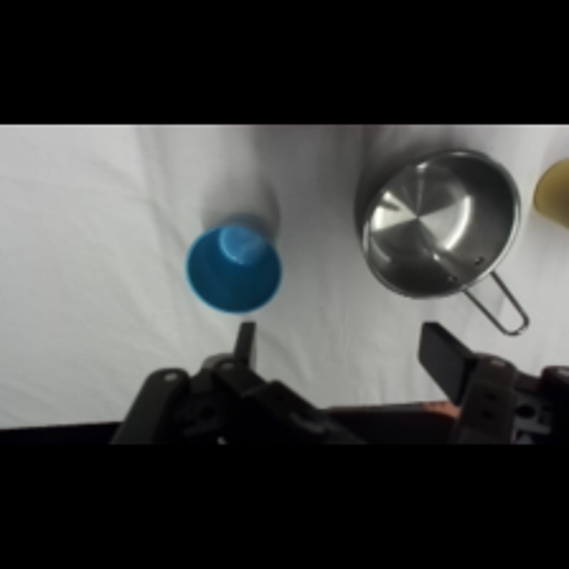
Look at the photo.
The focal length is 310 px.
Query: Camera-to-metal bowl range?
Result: 315 mm.
